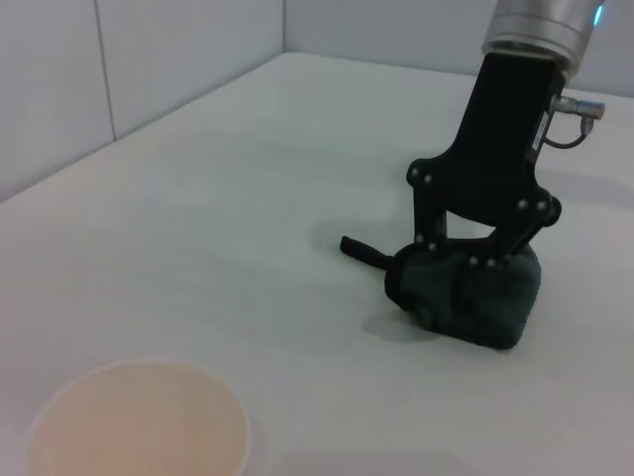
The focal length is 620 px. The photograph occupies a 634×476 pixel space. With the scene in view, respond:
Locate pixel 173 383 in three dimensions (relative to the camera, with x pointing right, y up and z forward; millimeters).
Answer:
(-52, -54, 228)

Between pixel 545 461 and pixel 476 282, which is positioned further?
pixel 476 282

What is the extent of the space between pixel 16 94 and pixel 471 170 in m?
0.353

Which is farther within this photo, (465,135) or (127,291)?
(127,291)

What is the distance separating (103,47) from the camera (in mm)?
552

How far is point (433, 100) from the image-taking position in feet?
2.452

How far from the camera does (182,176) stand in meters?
0.541

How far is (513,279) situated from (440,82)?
507mm

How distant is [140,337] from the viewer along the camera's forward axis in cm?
35.9

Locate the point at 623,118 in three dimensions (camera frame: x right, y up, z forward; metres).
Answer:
(0.347, 0.135, 0.713)

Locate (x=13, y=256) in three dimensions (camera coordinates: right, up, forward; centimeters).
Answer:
(-20.5, -1.2, 42.4)

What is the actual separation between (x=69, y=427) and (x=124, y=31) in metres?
0.448

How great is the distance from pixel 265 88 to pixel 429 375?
0.505 metres

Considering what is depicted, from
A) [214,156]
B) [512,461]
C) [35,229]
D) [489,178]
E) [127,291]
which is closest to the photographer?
[512,461]

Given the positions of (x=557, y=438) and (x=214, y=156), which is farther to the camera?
(x=214, y=156)

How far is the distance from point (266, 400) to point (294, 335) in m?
0.053

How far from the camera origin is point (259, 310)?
1.263 feet

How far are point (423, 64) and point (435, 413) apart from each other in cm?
63.0

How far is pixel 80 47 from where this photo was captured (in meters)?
0.528

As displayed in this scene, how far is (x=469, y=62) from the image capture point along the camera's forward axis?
0.830 metres

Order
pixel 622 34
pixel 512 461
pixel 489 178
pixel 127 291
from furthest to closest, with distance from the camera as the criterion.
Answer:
pixel 622 34 > pixel 127 291 > pixel 489 178 > pixel 512 461

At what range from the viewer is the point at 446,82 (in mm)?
810

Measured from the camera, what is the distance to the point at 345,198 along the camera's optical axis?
1.706 feet
